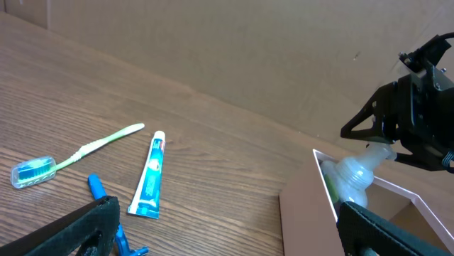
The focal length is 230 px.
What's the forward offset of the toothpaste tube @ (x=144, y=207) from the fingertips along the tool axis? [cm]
About 12.3 centimeters
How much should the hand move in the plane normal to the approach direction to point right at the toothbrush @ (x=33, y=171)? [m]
0.199 meters left / 0.070 meters down
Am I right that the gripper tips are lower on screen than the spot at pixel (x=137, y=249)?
No
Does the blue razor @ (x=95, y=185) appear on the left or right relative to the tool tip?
Left
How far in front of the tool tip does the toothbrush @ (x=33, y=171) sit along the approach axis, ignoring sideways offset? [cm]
About 12.0 centimeters
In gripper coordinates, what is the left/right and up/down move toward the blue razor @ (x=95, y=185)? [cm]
14.6 centimeters left / 9.5 centimeters down
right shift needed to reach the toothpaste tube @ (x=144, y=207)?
No
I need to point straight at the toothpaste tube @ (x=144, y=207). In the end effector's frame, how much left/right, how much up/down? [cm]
9.3 centimeters left / 12.1 centimeters down
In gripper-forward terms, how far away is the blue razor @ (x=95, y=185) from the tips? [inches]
About 5.1 inches
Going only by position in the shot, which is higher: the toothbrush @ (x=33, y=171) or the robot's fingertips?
The toothbrush @ (x=33, y=171)
